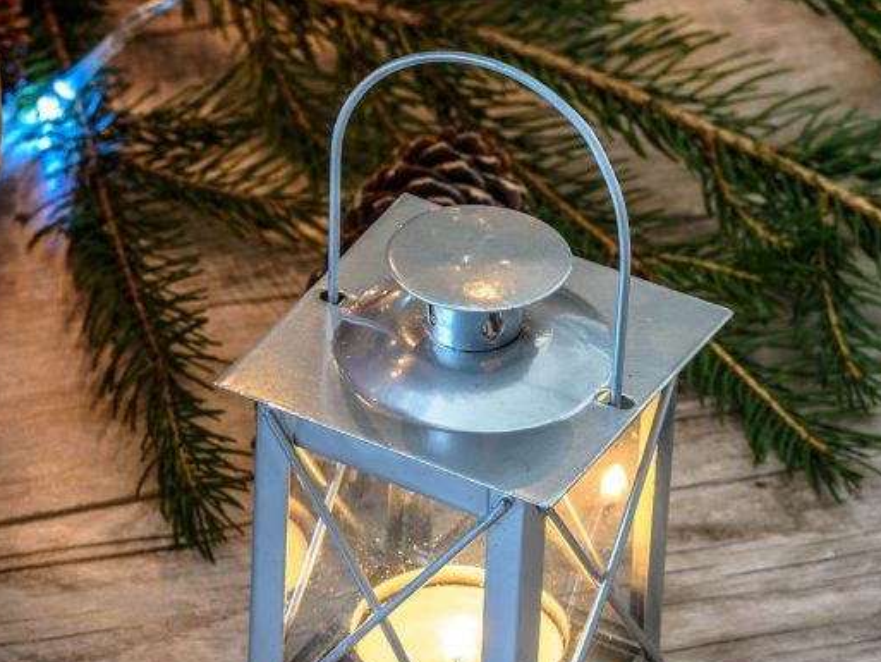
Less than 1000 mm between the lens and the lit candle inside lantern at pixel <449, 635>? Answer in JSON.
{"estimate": true}

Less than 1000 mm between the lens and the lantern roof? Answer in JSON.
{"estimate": true}

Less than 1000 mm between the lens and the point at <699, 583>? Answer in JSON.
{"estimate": true}

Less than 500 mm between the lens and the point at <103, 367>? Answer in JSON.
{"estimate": false}

